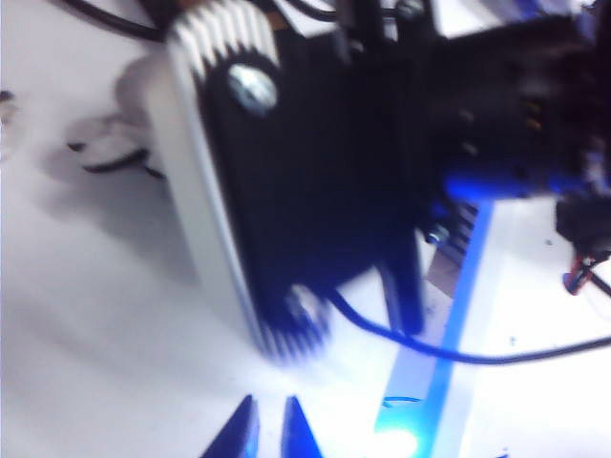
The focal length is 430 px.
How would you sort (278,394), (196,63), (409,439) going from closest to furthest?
(196,63) < (278,394) < (409,439)

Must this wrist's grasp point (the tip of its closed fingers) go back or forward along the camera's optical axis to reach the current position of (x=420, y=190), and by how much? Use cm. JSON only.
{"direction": "forward", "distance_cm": 4.1}

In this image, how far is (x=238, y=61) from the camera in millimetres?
76

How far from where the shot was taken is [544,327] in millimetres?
330

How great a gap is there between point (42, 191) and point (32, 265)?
0.126 ft

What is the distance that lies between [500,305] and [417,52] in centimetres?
24.1

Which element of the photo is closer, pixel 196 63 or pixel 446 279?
pixel 196 63

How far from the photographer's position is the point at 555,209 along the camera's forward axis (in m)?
0.383

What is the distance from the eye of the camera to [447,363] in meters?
0.283

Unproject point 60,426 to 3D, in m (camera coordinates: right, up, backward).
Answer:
(-0.108, -0.083, -0.185)

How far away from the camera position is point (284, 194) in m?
0.085

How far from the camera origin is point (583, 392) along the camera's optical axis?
32.3cm

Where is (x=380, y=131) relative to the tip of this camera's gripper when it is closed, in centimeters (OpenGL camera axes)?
(2.9, 6.6, -3.0)

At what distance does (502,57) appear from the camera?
124 mm

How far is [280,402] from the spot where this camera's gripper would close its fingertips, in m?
0.144

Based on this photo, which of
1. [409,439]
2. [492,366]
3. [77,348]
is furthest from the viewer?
[492,366]

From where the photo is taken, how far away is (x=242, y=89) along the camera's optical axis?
3.00 inches

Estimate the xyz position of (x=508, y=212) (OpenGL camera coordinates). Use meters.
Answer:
(0.163, 0.015, -0.364)

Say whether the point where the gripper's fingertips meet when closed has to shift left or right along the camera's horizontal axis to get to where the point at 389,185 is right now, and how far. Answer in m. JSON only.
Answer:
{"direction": "right", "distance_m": 0.032}

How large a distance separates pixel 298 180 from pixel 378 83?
59 mm

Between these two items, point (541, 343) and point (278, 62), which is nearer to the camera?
point (278, 62)

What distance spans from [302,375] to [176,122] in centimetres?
19.3

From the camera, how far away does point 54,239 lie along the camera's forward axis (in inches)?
8.30

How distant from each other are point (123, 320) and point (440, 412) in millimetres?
191

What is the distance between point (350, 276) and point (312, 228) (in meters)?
0.020

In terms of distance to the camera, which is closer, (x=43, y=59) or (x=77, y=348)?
(x=77, y=348)

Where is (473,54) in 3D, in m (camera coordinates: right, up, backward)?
(0.047, 0.052, -0.129)
